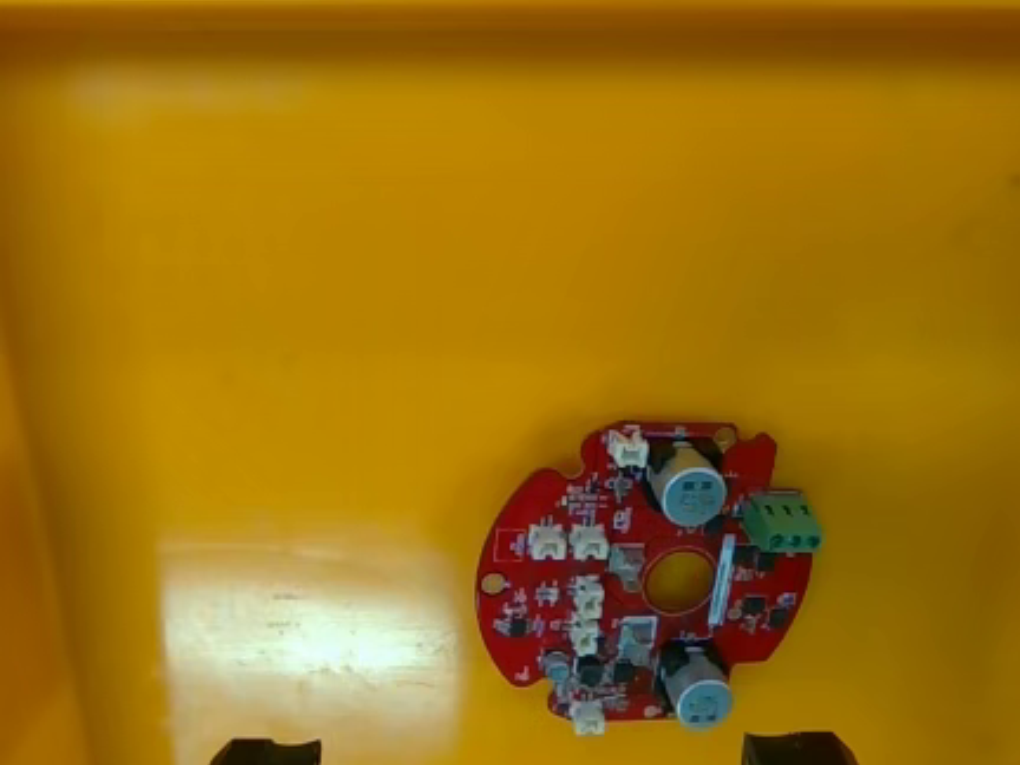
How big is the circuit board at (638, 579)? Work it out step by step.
Physical span ≈ 8.6 cm
Endpoints: (551, 692), (746, 440)
Span in the image = √((746 - 551)² + (692 - 440)²) = 319 px
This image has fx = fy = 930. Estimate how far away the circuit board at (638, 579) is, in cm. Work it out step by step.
Depth = focal length × physical span / span in the image = 930 × 8.6 / 319 = 25.1 cm
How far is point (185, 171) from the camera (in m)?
0.216
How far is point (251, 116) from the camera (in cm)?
21.2
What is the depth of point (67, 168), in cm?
21.5
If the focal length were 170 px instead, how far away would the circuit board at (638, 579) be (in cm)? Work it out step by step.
Depth = focal length × physical span / span in the image = 170 × 8.6 / 319 = 4.6 cm
